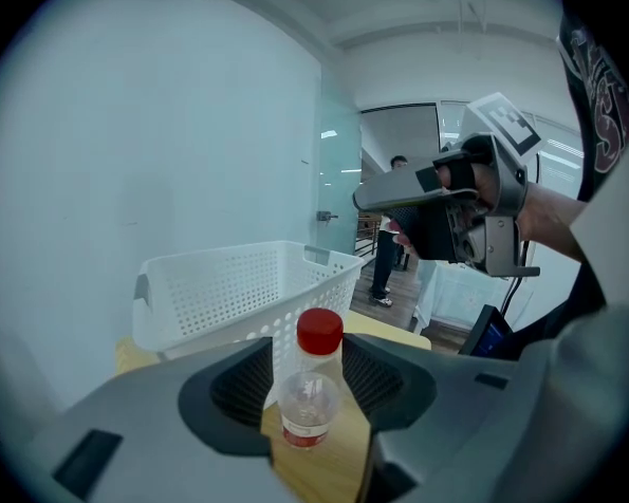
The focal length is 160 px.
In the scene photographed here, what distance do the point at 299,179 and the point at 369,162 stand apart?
8.098 feet

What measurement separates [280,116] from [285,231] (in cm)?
77.9

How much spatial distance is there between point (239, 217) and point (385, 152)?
3.277m

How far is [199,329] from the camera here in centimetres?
29.3

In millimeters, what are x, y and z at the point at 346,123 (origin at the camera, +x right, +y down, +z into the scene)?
(327, -1305, 1364)

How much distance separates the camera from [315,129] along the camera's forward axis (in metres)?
1.116

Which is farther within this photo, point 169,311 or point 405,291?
point 405,291

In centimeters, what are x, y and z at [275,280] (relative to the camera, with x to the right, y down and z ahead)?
(-11.7, 8.7, 46.4)

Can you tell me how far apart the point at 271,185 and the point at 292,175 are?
0.662 feet

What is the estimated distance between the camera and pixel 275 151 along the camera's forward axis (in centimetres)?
88.7

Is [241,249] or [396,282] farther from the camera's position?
[396,282]

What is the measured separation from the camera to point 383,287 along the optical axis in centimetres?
185.4

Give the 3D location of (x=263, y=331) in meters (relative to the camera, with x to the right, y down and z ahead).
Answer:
(-0.051, 0.081, 0.147)

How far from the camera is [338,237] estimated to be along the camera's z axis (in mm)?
1574

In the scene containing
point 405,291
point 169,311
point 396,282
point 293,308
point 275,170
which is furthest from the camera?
point 396,282

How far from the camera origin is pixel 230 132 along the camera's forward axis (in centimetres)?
64.7

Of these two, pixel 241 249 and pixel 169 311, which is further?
pixel 241 249

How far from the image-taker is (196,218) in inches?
24.31

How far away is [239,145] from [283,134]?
1.145 feet

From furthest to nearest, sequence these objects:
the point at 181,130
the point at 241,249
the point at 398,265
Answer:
1. the point at 398,265
2. the point at 181,130
3. the point at 241,249

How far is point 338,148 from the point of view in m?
1.324

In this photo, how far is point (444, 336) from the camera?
1251 mm

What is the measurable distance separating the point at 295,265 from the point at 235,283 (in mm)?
168
